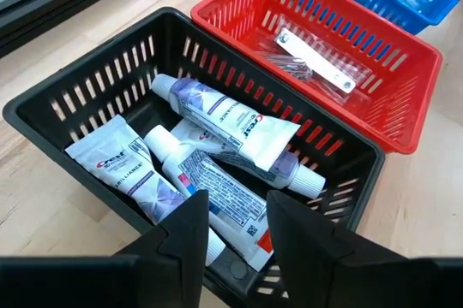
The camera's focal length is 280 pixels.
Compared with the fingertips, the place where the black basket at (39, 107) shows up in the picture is higher.
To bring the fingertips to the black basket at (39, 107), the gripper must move 4 inches left, 1 inch up and 1 inch forward.
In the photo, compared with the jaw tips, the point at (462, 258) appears lower.
